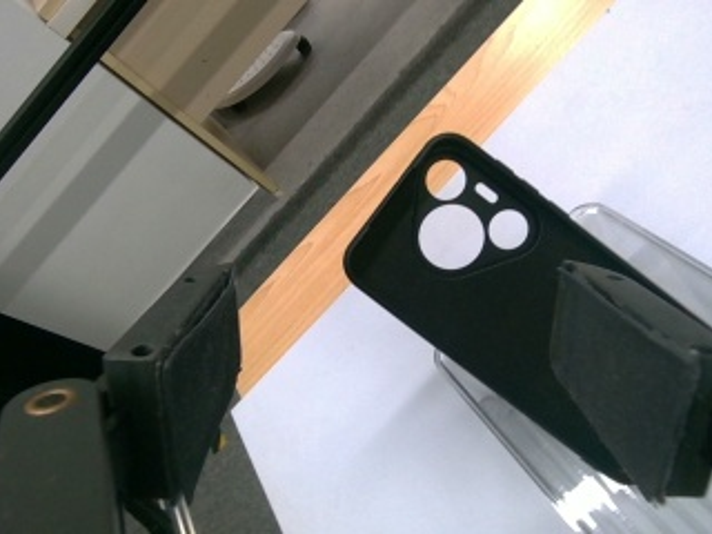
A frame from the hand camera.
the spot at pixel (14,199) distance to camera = 1135mm.
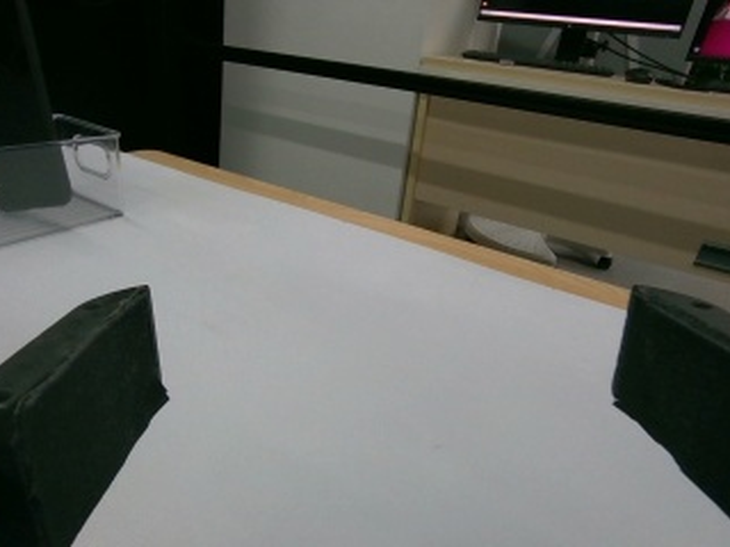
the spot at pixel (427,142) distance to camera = 1528mm.
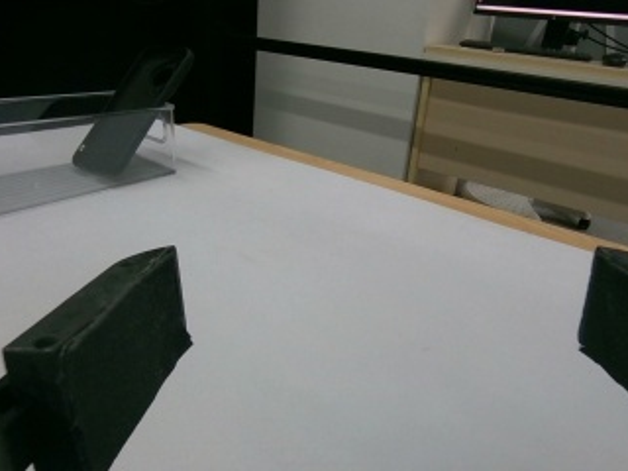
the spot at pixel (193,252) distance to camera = 335mm.
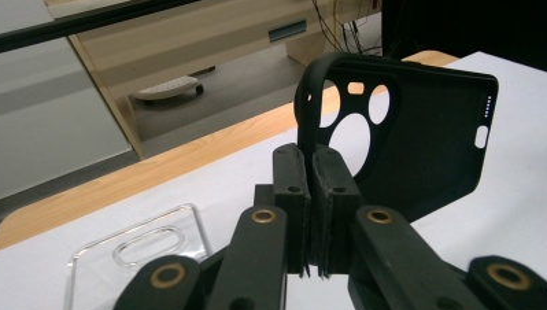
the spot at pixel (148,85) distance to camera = 1343mm.
